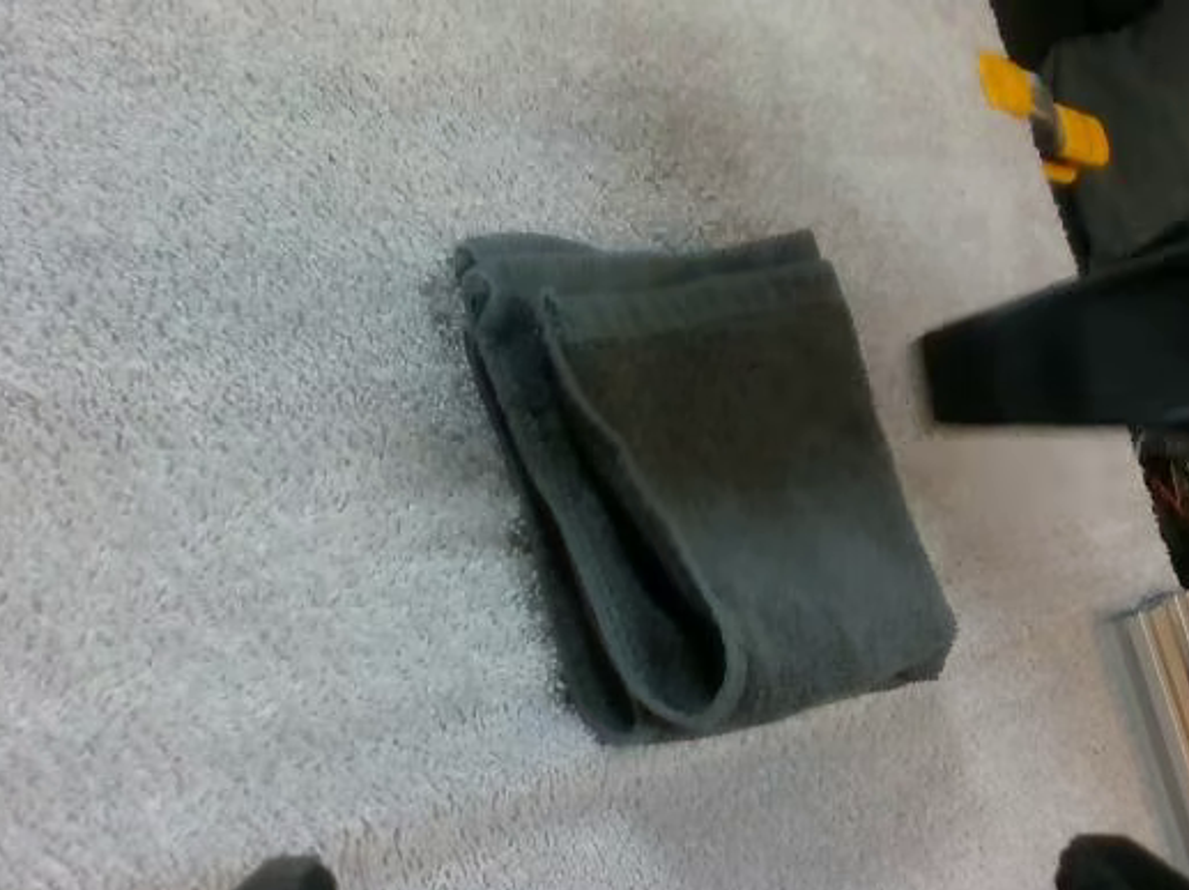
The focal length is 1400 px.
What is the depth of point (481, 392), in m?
0.37
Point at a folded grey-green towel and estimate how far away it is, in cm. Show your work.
Position in the image: (716, 493)
Endpoints: (631, 252), (788, 716)
Apparent span = √((788 − 631)² + (716 − 252)²) = 490 px
Actual span ≈ 14.8 cm
Depth = focal length × actual span ÷ apparent span = 1400 × 14.8 ÷ 490 = 42.3 cm
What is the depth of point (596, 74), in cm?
44.2
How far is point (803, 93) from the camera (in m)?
0.53
